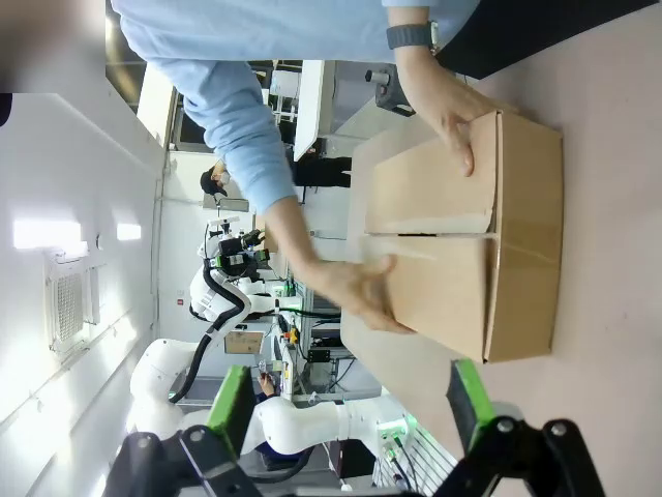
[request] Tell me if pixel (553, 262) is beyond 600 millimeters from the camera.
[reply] No
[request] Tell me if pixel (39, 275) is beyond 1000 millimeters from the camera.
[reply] Yes
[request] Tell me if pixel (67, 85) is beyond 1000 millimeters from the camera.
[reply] Yes
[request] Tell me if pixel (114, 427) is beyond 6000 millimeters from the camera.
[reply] No
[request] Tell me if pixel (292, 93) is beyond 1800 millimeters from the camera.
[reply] Yes
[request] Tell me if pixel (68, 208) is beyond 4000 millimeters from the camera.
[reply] No
